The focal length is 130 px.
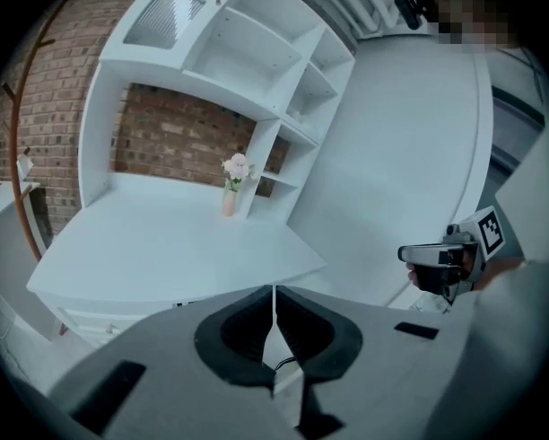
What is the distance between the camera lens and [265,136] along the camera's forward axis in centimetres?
55.7

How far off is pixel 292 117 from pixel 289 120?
172mm

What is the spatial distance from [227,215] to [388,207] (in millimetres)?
892

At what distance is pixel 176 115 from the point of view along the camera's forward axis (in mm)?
478

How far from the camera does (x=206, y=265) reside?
13.77 inches

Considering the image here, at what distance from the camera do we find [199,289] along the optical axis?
0.28 metres

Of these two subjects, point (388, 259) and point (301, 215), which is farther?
point (301, 215)

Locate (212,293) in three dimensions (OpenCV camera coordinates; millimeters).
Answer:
(-149, 176, 285)

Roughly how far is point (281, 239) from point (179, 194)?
574 mm

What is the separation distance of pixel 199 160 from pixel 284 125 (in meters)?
0.49

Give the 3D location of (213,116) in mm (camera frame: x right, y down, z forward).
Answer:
(-317, -548, 576)

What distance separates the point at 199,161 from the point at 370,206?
1038mm

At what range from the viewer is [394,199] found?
62.3 cm

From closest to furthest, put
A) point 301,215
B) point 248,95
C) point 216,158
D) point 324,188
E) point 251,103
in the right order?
point 248,95
point 251,103
point 216,158
point 324,188
point 301,215

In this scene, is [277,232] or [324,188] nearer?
[277,232]

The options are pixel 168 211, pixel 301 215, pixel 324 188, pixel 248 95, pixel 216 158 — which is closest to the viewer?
pixel 248 95

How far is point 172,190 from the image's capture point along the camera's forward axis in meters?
0.59

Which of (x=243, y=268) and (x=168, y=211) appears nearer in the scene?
(x=243, y=268)

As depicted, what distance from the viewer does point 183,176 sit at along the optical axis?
0.66m

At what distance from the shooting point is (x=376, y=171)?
703 mm

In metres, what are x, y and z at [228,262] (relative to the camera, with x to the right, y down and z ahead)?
(-0.142, 0.132, 0.395)

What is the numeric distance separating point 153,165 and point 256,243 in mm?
672

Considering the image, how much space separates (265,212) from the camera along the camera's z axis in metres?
0.88
